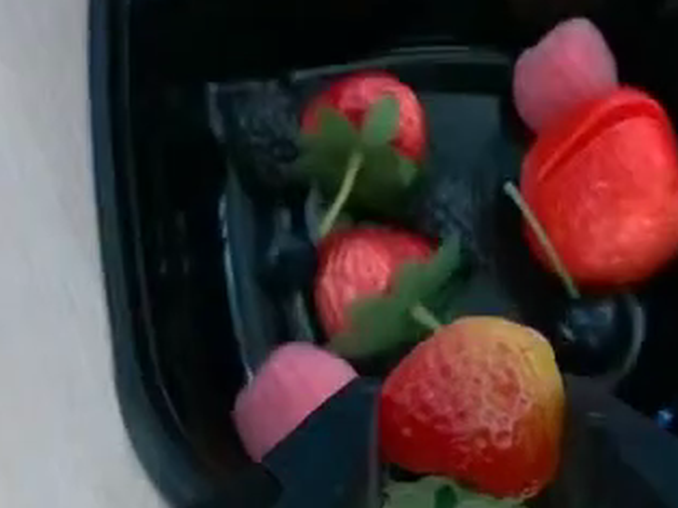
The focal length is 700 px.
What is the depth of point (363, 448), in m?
0.08
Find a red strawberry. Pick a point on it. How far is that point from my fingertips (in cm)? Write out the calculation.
Where the fingertips would meet: at (470, 411), depth ~ 11.0 cm
Red strawberry: at (473, 388), depth ~ 9.6 cm
Ahead = object depth - fingertip depth = 9.6 - 11.0 = -1.4 cm
Right of the fingertips ~ -0.1 cm
Down from the fingertips ~ -0.5 cm
Distance = sqrt(ahead**2 + right**2 + down**2) = sqrt((-1.4)**2 + (-0.1)**2 + (-0.5)**2) = 1.5 cm
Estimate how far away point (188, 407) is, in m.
0.15
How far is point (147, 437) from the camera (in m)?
0.14
